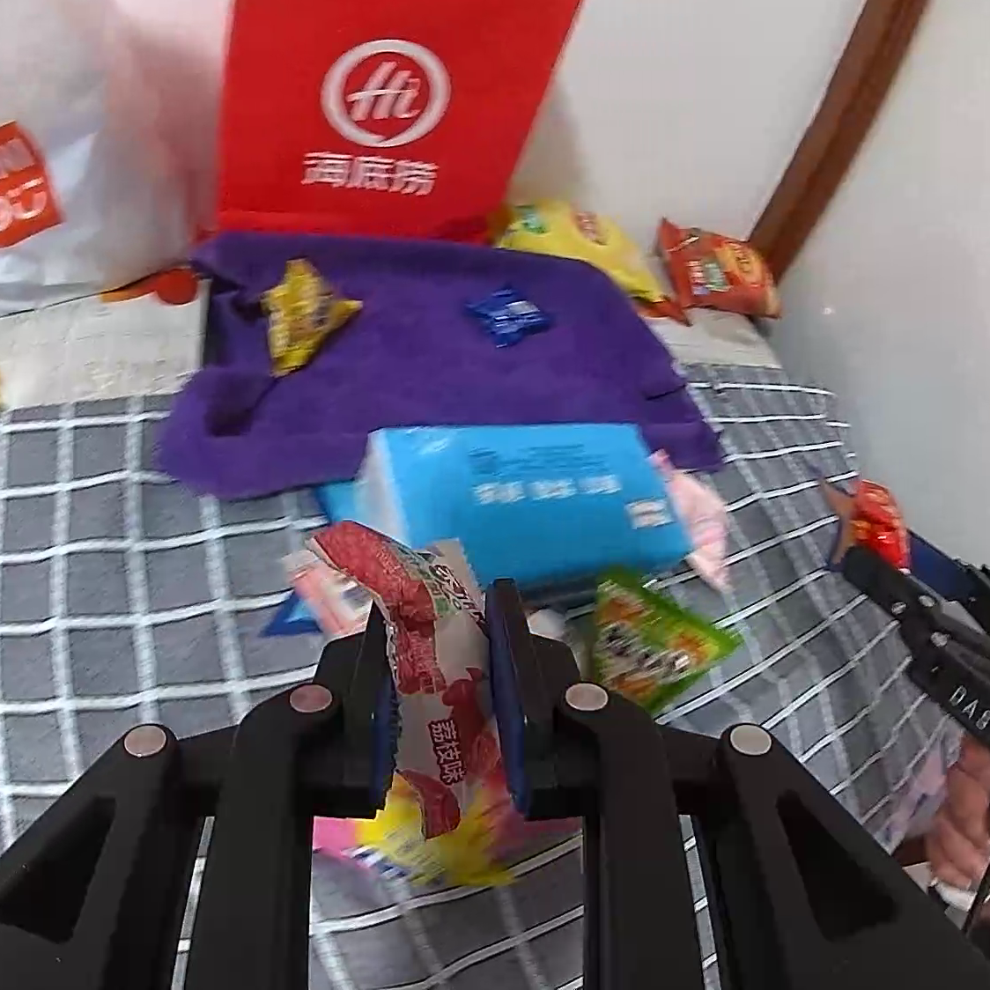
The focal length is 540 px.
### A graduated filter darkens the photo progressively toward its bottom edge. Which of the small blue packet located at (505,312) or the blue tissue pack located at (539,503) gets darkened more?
the blue tissue pack

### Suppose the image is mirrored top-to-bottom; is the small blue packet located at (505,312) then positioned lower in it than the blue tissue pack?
yes

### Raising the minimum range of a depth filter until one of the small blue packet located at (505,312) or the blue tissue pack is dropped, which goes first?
the blue tissue pack

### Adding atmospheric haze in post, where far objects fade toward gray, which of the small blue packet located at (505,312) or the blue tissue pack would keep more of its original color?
the blue tissue pack

